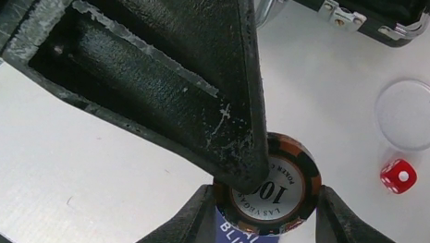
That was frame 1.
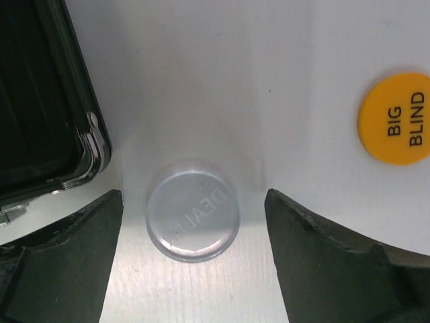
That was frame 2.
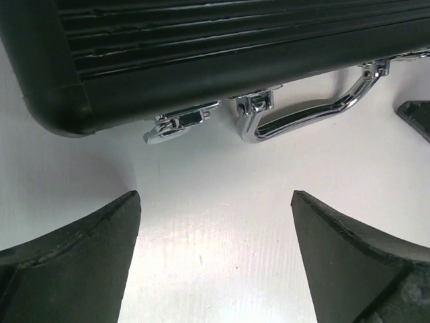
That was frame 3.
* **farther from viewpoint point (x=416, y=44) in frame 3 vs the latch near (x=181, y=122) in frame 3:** point (x=416, y=44) in frame 3
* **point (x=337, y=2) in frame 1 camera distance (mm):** 243
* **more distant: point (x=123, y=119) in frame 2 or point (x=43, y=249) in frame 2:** point (x=123, y=119) in frame 2
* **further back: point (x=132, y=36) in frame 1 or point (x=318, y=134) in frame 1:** point (x=318, y=134) in frame 1
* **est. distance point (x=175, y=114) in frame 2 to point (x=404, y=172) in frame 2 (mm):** 130
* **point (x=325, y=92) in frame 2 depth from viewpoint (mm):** 152
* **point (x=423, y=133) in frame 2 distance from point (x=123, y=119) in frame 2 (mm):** 158
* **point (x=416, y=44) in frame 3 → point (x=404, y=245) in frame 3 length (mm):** 136
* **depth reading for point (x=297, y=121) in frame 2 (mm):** 153
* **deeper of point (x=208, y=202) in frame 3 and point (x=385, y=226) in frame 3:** point (x=385, y=226) in frame 3
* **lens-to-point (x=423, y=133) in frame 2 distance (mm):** 160
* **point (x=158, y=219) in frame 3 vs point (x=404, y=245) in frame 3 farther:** point (x=158, y=219) in frame 3
